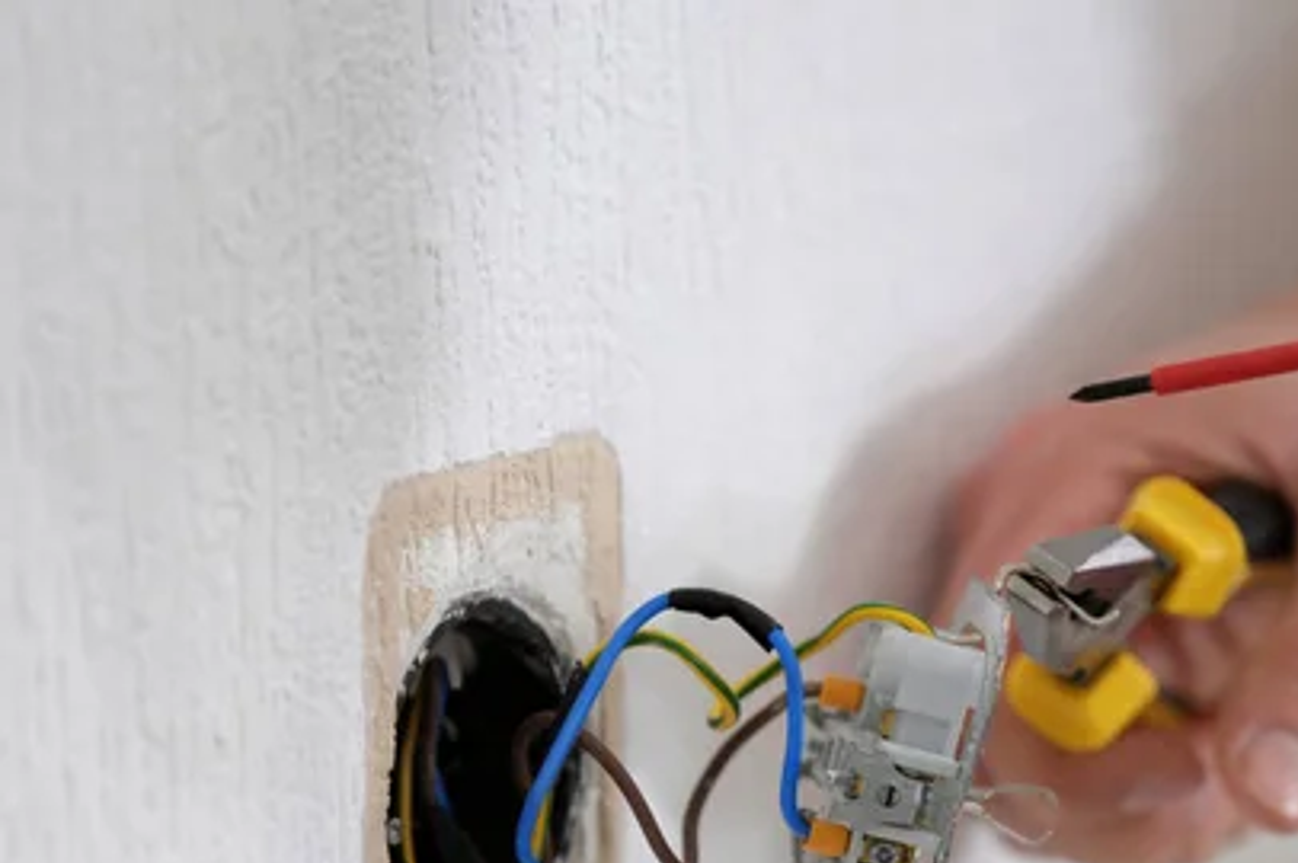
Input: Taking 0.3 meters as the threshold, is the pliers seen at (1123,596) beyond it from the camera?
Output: yes
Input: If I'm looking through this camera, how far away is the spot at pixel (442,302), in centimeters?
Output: about 48 centimeters
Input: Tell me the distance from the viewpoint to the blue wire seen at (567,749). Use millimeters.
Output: about 501 millimeters
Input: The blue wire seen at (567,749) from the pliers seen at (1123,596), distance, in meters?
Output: about 0.12 meters
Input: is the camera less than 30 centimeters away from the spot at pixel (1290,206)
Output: no
